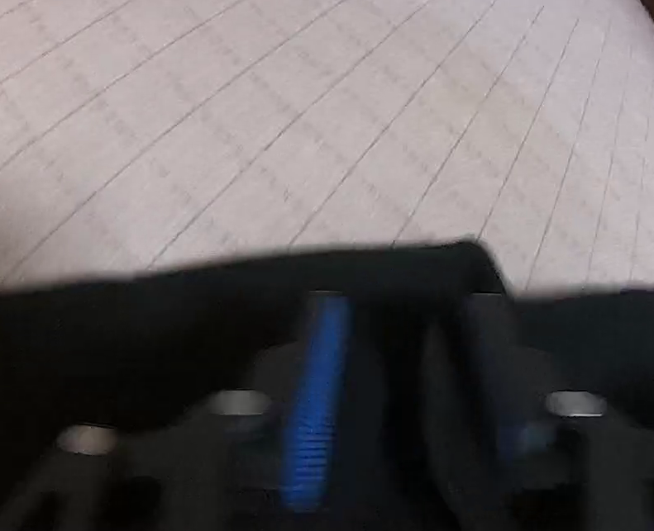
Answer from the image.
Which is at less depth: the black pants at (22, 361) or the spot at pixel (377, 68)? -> the black pants at (22, 361)
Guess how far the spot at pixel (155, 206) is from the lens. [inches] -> 7.5 in
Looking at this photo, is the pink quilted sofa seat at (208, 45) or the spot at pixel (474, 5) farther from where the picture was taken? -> the spot at pixel (474, 5)
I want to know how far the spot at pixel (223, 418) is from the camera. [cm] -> 7.9 cm
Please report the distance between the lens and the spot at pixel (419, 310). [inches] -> 7.0 in
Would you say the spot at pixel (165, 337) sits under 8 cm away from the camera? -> nope
